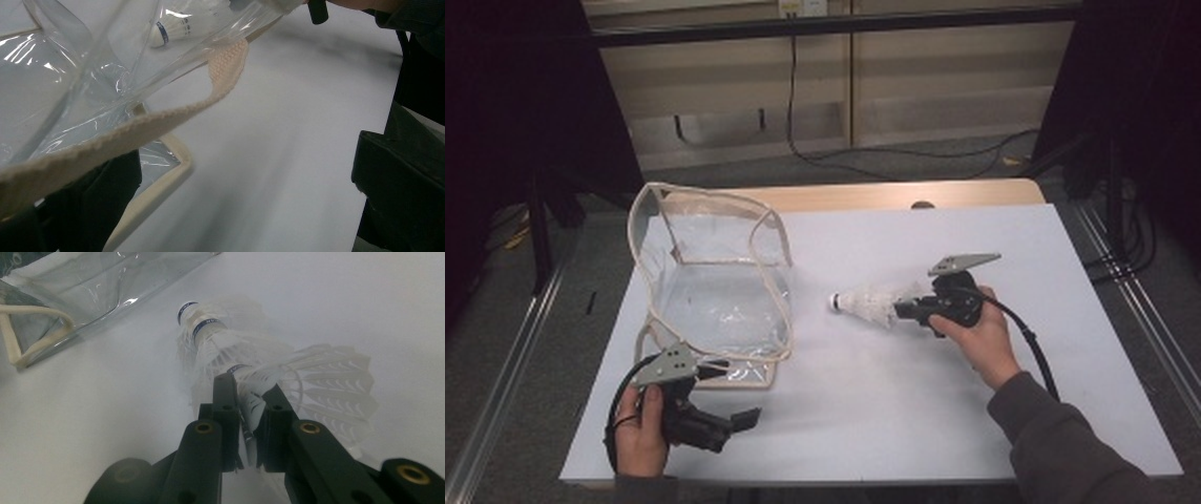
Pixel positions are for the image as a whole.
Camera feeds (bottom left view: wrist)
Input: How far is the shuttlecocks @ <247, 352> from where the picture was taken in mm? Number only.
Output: 120
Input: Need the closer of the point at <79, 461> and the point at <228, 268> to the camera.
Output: point at <79, 461>
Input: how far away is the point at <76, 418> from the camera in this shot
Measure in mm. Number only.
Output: 171
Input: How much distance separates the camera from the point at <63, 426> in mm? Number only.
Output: 169
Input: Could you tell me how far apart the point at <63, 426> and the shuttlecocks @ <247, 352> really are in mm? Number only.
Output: 149
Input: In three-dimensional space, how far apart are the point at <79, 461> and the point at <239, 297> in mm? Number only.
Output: 180
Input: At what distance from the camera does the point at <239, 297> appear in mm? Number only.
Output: 211
